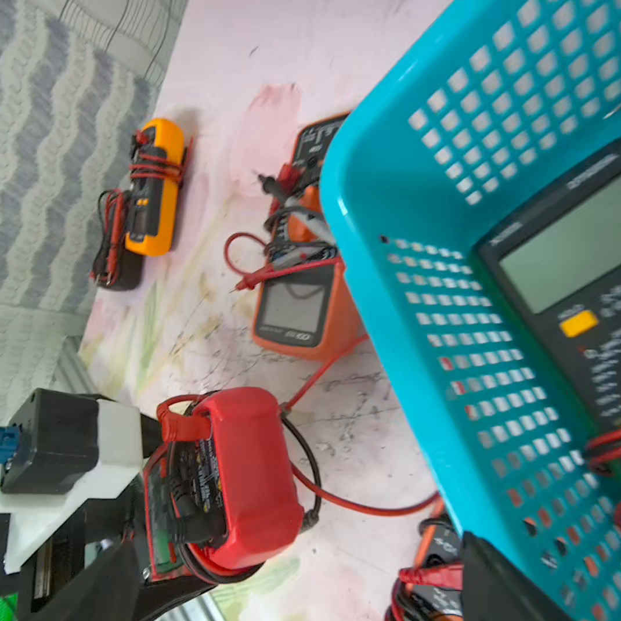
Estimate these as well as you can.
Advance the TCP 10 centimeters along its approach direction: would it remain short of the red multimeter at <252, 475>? no
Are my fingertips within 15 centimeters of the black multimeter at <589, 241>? no
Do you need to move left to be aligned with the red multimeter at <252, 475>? yes
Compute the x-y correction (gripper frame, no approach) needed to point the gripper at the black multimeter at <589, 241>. 14.0 centimeters to the right, then 4.5 centimeters up
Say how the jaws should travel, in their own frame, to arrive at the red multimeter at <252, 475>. 1.9 centimeters to the left, then 4.5 centimeters down, then 7.3 centimeters forward
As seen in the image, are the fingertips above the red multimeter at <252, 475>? no
